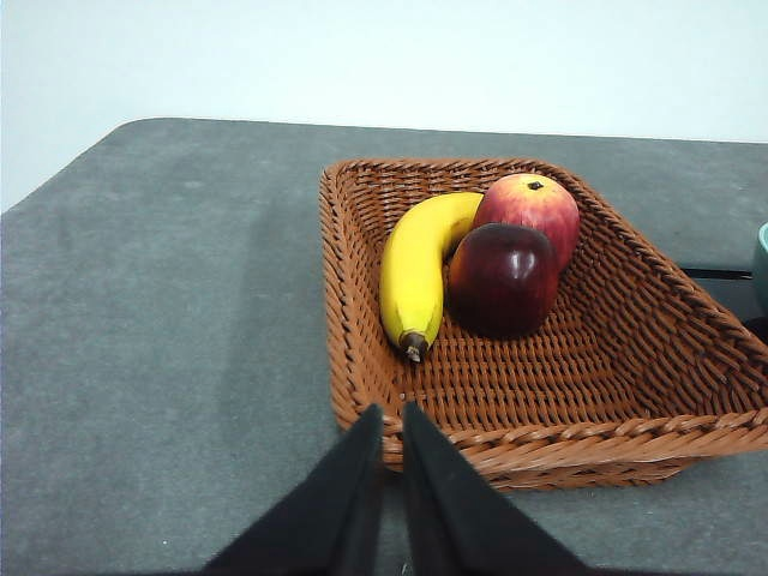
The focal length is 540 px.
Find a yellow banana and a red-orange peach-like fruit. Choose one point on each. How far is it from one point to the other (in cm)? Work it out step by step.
Yellow banana: pixel (415, 270), depth ≈ 31.4 cm
Red-orange peach-like fruit: pixel (534, 207), depth ≈ 33.9 cm
Offset in the image plane ≈ 8.5 cm
Depth offset = 33.9 - 31.4 = 2.5 cm
Straight-line distance = √(offset in the image plane² + depth offset²) = √(8.5² + 2.5²) = 8.9 cm
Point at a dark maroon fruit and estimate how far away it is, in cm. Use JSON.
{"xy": [502, 277], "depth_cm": 29.6}
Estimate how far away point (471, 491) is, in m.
0.084
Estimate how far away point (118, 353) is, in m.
0.308
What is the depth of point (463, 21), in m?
0.638
